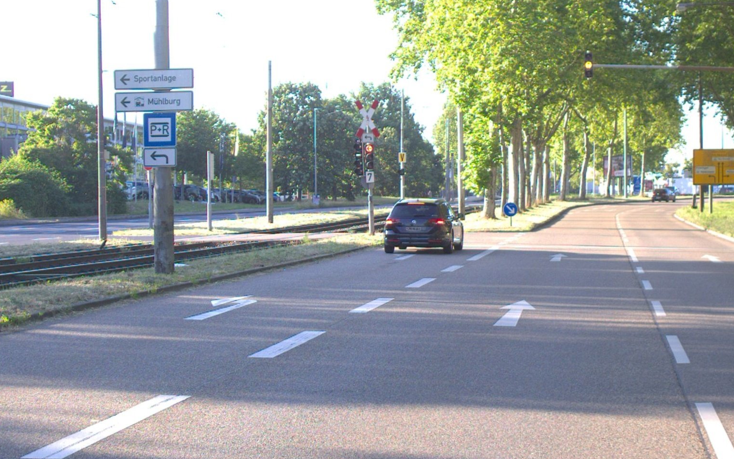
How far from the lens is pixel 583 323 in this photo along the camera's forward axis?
19.6 m

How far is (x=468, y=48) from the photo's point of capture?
74591 millimetres

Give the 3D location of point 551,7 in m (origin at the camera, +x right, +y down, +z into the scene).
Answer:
(8.43, -10.07, 75.10)

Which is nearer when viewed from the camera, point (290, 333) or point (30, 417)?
point (30, 417)

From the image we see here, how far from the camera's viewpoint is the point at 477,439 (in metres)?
10.3

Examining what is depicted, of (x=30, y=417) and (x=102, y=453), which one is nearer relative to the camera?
(x=102, y=453)

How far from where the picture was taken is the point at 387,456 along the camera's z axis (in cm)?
962

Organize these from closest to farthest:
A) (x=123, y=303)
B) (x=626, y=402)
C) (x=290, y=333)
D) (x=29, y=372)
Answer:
1. (x=626, y=402)
2. (x=29, y=372)
3. (x=290, y=333)
4. (x=123, y=303)

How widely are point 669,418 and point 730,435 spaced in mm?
834

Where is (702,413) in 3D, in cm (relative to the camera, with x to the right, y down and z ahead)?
(237, 129, 1168)

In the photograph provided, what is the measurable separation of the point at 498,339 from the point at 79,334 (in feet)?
14.6

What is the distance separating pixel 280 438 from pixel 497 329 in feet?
29.0

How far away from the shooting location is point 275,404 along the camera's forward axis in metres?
11.9

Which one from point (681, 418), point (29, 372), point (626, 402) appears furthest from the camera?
point (29, 372)

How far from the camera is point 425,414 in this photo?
1153 cm

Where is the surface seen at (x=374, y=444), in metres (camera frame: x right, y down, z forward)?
(0.04, 1.29, 9.98)

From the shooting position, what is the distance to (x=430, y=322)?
19.4 meters

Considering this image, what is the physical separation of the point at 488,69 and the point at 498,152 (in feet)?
19.1

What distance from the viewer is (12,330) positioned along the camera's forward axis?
17.7 meters

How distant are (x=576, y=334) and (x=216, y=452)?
9.08 metres

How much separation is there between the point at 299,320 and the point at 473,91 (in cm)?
6081

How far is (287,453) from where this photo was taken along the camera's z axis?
31.8 feet

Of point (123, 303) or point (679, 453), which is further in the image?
point (123, 303)
